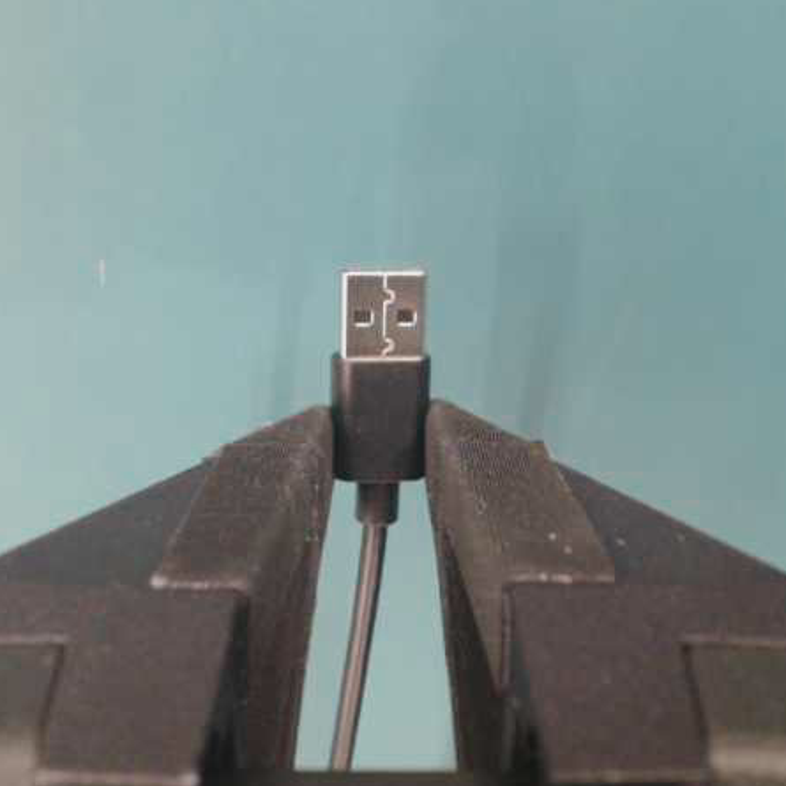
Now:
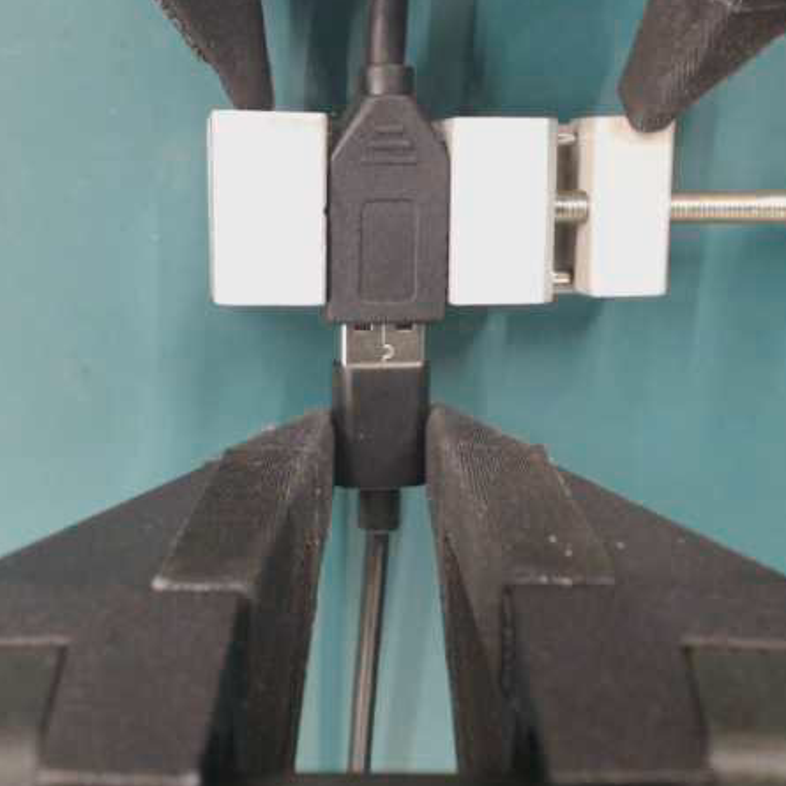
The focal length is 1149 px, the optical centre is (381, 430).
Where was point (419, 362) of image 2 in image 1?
moved
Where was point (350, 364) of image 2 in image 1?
moved
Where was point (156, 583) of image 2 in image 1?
on the gripper
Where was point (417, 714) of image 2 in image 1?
[413, 116]
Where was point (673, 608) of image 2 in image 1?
on the gripper
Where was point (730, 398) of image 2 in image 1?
out of view
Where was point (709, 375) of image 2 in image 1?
out of view
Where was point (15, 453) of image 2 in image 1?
out of view
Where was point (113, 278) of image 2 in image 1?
out of view
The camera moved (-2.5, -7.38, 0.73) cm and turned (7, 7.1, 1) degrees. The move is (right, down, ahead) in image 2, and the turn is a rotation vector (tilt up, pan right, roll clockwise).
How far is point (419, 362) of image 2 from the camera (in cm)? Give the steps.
Same point in image 1: it moved, so can't triangulate
Depth: about 16.6 cm
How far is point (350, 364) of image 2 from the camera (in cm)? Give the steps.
Same point in image 1: it moved, so can't triangulate
Depth: about 16.5 cm
